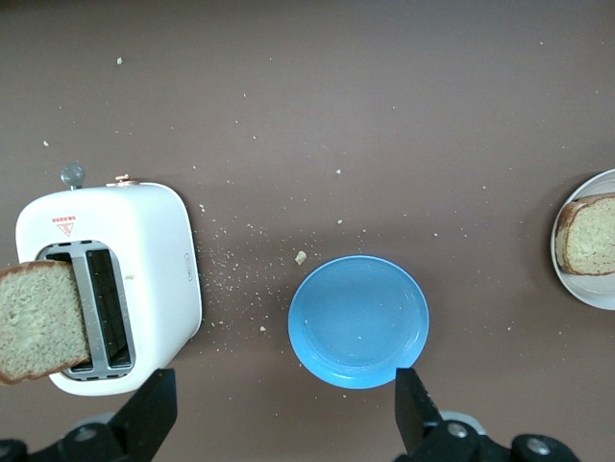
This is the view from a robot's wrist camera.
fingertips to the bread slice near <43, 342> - 12.0 inches.
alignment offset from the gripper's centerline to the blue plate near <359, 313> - Right by 3.2 inches, down by 3.3 inches.
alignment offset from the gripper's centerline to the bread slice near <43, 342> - Left by 9.5 inches, down by 2.1 inches.
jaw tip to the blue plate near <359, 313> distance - 15.3 inches.
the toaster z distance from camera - 14.6 inches.
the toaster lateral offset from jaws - Left by 7.0 inches.
